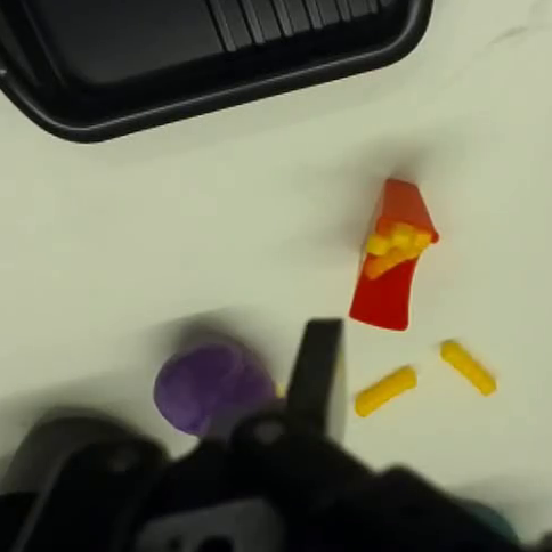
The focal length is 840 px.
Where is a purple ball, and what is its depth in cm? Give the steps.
Position in the image: (213, 383)
Endpoints: (159, 409), (258, 362)
Apparent span = sqrt((258 - 159)^2 + (409 - 362)^2) = 110 px
Physical span ≈ 7.1 cm
Depth = focal length * physical span / apparent span = 840 * 7.1 / 110 = 54.2 cm
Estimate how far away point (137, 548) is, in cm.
9.6
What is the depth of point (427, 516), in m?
0.091
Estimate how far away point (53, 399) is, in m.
0.621
